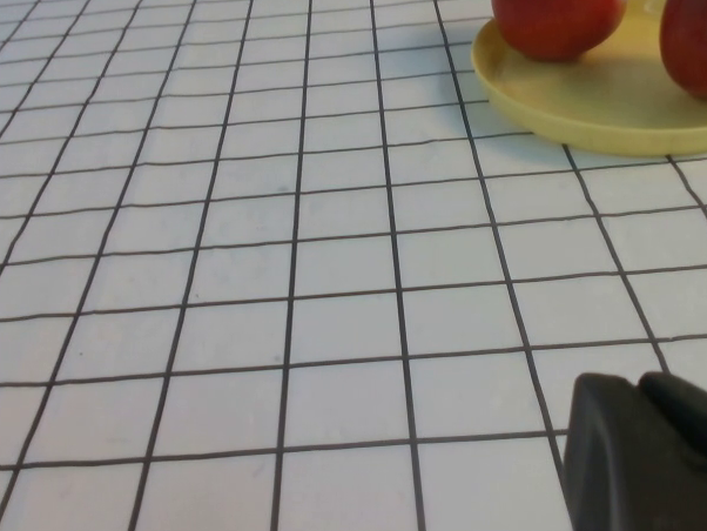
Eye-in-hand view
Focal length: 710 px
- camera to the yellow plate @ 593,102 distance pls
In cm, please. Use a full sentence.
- The range from the camera to the yellow plate @ 593,102 is 40.8 centimetres.
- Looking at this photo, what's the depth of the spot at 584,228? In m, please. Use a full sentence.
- The spot at 584,228 lies at roughly 0.330 metres from the camera.
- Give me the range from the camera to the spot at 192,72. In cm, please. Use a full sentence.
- The spot at 192,72 sits 49.9 centimetres from the camera.
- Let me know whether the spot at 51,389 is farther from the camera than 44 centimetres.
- no
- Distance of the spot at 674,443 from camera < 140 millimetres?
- yes
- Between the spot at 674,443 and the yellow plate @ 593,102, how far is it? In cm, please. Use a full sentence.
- Measured point to point, the yellow plate @ 593,102 and the spot at 674,443 are 35.3 centimetres apart.
